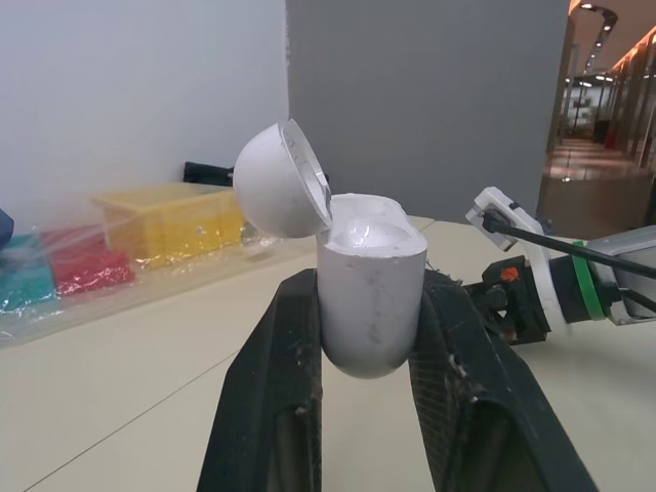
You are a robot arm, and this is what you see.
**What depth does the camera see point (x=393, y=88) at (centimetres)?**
Looks like 81.1 cm.

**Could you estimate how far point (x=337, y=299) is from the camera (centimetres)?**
The camera is 7.3 cm from point (x=337, y=299).

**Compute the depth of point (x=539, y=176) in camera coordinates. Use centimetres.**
Close to 79.3 cm.

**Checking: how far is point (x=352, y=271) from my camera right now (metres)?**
About 0.069 m from the camera.

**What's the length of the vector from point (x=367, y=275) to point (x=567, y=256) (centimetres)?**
Roughly 25.8 cm.

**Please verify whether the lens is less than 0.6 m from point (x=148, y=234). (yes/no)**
yes

